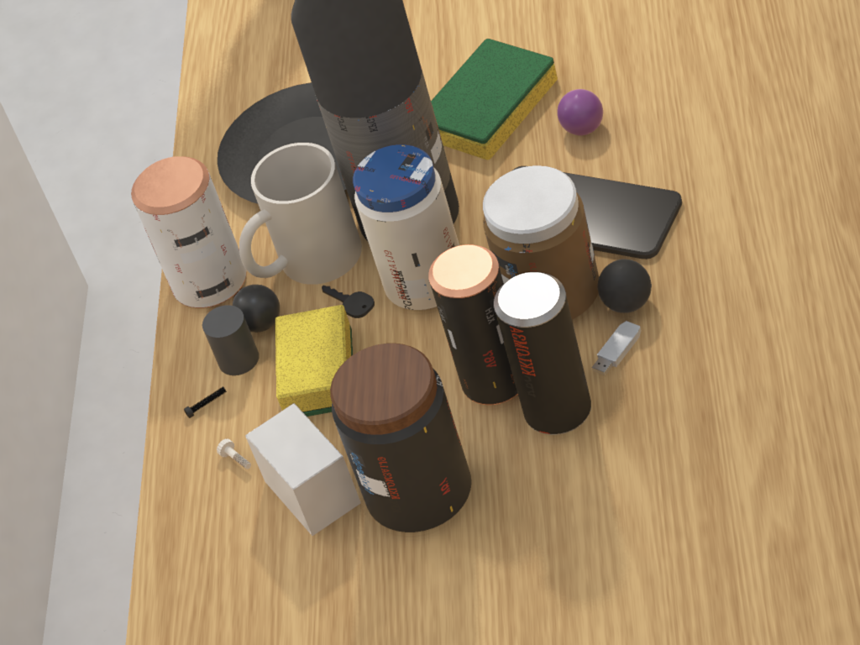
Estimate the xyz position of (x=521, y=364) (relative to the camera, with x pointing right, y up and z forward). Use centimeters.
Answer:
(6.7, -3.1, 157.2)

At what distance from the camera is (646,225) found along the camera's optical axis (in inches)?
68.79

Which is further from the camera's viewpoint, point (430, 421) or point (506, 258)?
point (506, 258)

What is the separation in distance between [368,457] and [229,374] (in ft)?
0.82

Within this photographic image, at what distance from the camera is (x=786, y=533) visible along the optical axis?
152.7cm

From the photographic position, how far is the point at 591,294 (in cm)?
169.9

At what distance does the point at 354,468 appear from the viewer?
1.56 metres

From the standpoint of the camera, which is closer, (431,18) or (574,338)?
(574,338)

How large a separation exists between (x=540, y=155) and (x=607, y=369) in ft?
0.85

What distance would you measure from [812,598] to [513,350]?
27.9 centimetres

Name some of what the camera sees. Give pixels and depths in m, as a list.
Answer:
- jar (404, 221): 1.664 m
- can (189, 231): 1.730 m

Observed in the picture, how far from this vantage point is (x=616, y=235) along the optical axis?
174.7cm

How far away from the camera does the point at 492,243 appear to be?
5.431ft

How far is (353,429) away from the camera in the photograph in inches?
59.70

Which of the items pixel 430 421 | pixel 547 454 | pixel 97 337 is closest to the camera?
pixel 430 421

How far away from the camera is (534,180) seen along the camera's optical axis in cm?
166.0

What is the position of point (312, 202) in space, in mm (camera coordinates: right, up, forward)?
(-96, 97, 1726)

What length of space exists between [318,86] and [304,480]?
12.64 inches
